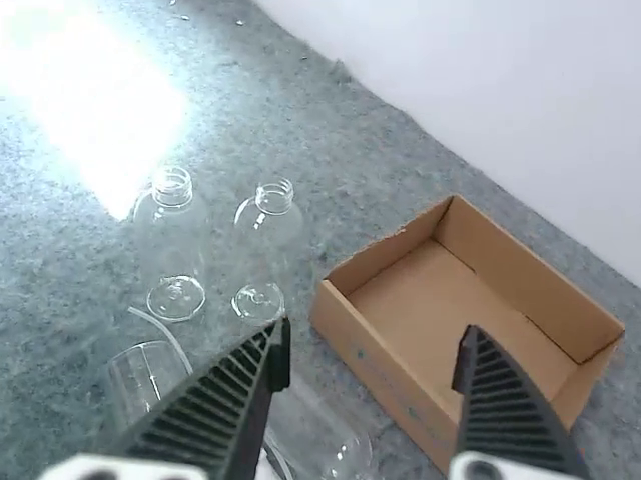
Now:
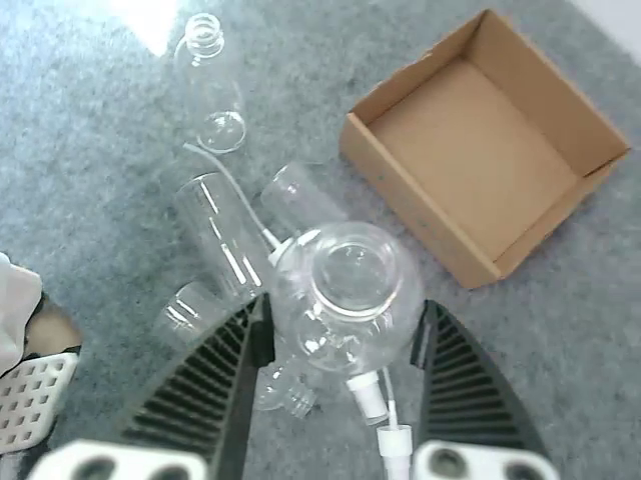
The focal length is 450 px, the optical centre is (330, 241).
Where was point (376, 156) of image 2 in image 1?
[355, 327]
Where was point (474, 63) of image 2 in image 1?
[445, 245]
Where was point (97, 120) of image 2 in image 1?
[31, 279]
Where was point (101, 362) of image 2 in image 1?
out of view
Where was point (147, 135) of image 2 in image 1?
[87, 297]
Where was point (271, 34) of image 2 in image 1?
[244, 208]
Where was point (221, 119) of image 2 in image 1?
[178, 284]
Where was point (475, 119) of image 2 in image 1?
[452, 298]
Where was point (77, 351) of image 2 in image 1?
out of view
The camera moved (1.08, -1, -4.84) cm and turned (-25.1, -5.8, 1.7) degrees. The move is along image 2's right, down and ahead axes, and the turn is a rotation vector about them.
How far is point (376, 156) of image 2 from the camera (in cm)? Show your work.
Match in image 1: (355, 327)
Lens distortion: small
With the camera's turn undone = (355, 327) rotated by (25.1, 5.8, -1.7) degrees = (402, 125)
Disparity in y = 125 − 156 = -31 px
Pixels from centre = 125 − 241 = -116 px
Depth = (focal length × move down − pixels from centre × move ahead) ÷ disparity = (450 × (-1) − (-116) × (-4.84)) ÷ (-31) = (-450 − 561.44) ÷ (-31) = -1011.44 ÷ (-31) = 32.6 cm
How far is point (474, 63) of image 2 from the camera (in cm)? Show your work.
Match in image 1: (445, 245)
Lens distortion: small
With the camera's turn undone = (445, 245) rotated by (25.1, 5.8, -1.7) degrees = (507, 26)
Disparity in y = 26 − 63 = -37 px
Pixels from centre = 26 − 241 = -215 px
Depth = (focal length × move down − pixels from centre × move ahead) ÷ disparity = (450 × (-1) − (-215) × (-4.84)) ÷ (-37) = (-450 − 1040.6) ÷ (-37) = -1490.6 ÷ (-37) = 40.3 cm
